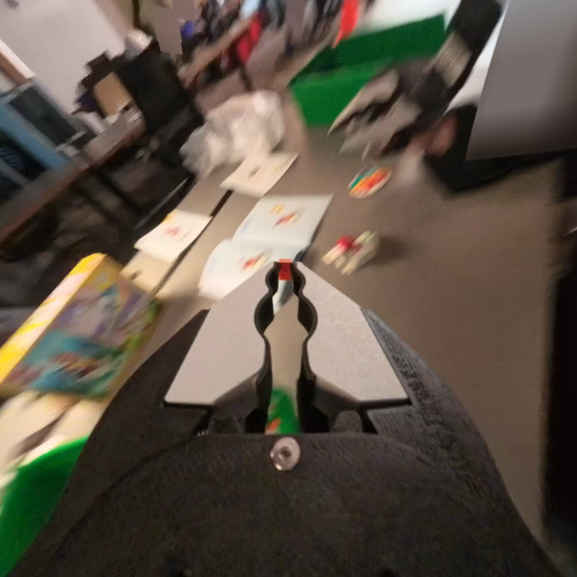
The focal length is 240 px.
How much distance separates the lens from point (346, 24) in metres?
1.42

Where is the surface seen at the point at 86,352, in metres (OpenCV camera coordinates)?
(-0.294, 0.093, 0.353)

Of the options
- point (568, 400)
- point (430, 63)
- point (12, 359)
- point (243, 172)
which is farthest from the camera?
point (243, 172)

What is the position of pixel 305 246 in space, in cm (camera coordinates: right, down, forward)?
(2.9, -7.2, 41.5)

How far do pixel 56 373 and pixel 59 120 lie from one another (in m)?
1.98

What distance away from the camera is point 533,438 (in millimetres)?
207

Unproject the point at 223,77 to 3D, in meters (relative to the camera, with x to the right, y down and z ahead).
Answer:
(-0.961, -3.101, 3.561)

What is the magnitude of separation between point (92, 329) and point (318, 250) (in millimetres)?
364

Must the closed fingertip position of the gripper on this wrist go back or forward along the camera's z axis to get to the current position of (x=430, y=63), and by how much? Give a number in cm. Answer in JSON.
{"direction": "forward", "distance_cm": 16.2}

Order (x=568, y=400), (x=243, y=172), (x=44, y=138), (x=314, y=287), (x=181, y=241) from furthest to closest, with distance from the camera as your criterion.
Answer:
(x=44, y=138), (x=243, y=172), (x=181, y=241), (x=568, y=400), (x=314, y=287)

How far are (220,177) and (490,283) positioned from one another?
656 mm

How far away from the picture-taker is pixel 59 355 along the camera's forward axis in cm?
32.5

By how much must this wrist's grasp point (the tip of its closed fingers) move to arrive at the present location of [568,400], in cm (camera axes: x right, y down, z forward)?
(25.0, 11.6, 6.4)

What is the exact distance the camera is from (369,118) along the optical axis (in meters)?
0.34

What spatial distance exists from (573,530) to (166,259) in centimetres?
66.3

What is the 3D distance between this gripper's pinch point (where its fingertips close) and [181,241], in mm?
493

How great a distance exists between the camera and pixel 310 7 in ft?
11.63

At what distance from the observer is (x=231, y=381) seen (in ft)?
0.23

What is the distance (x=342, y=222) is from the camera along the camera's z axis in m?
0.42

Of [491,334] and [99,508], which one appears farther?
[491,334]

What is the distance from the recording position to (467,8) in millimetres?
242

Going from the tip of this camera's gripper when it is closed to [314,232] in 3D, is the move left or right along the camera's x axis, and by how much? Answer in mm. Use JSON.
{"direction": "right", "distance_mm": 45}

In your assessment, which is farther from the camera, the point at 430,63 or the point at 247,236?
the point at 247,236

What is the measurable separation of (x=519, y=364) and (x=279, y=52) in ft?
17.37

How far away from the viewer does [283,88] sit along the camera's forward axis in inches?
110.46

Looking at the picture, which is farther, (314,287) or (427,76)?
(427,76)
